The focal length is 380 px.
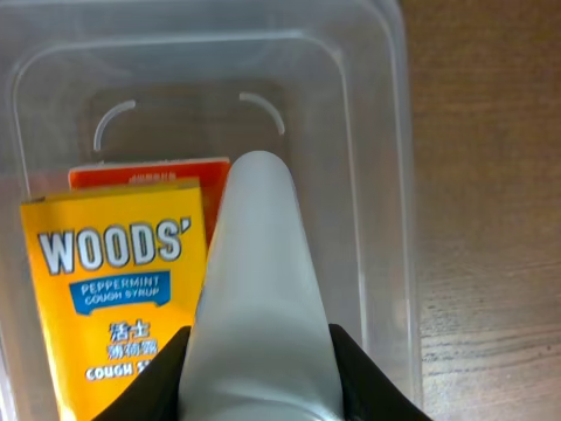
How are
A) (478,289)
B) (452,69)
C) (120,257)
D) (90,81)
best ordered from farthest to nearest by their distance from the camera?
(478,289) > (452,69) > (90,81) > (120,257)

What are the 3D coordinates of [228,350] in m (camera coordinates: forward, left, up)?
(0.071, 0.010, -0.026)

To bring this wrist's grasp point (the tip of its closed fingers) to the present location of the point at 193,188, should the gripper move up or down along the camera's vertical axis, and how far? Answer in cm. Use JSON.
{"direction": "up", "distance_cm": 4.1}

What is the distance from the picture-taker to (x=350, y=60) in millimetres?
214

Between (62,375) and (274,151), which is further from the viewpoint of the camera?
(274,151)

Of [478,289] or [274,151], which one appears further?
[478,289]

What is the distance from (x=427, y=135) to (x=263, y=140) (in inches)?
3.92

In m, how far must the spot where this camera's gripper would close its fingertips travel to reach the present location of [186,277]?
0.040

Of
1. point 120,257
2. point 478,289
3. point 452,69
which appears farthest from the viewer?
point 478,289

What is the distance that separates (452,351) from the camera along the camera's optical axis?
0.839ft

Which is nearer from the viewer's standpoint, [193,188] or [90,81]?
[193,188]

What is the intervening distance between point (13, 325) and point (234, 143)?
153 mm

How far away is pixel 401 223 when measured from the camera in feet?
0.768

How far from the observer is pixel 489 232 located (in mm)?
248

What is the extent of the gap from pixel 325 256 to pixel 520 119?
5.94 inches

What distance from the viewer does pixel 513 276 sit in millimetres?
257

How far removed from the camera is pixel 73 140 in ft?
0.619

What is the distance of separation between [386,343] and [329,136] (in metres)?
0.136

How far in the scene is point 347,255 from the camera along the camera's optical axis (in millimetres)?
229

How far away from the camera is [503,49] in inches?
9.22

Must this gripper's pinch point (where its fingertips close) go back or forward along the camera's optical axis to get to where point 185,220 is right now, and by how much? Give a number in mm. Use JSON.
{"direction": "forward", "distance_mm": 26}

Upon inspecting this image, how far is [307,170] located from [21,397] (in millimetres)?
203

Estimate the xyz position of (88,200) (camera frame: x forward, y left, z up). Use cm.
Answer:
(11.2, 5.8, 0.3)

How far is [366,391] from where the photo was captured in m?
0.067

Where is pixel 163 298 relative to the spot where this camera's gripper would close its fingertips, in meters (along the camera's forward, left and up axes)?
(0.027, 0.034, 0.005)

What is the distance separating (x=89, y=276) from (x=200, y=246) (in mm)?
35

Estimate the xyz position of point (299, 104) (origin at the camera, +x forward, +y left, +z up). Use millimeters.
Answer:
(211, -10, 59)
